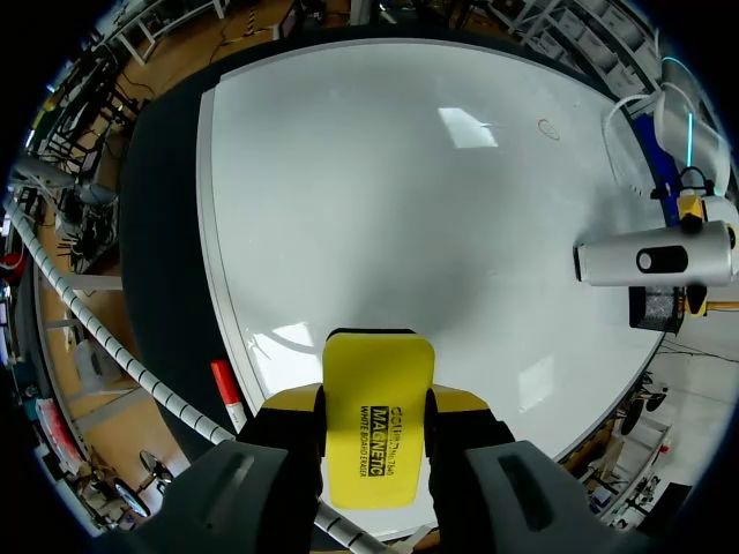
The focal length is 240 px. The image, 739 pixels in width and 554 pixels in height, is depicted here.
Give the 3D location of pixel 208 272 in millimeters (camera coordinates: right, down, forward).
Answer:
(-134, -8, 162)

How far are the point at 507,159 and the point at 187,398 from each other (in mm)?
382

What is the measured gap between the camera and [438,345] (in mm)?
179

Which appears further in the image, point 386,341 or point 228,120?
point 228,120

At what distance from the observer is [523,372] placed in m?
0.186

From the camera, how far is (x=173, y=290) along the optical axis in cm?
15.9

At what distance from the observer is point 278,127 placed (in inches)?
6.70

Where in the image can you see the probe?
(652, 261)

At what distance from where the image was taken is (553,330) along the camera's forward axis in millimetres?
191

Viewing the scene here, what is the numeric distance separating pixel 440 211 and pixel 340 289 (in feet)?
0.321

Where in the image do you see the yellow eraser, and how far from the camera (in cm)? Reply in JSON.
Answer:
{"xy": [379, 421], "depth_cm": 9.3}

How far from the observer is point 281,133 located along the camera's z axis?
17.0cm

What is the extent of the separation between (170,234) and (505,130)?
0.344 metres

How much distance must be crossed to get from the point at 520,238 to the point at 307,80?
257 millimetres

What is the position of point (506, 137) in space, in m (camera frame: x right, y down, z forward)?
(0.135, -0.149, 0.192)

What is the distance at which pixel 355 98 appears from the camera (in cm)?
17.8

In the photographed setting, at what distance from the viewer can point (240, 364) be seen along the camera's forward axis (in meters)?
0.163

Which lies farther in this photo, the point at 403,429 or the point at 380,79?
the point at 380,79

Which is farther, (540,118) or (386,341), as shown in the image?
(540,118)
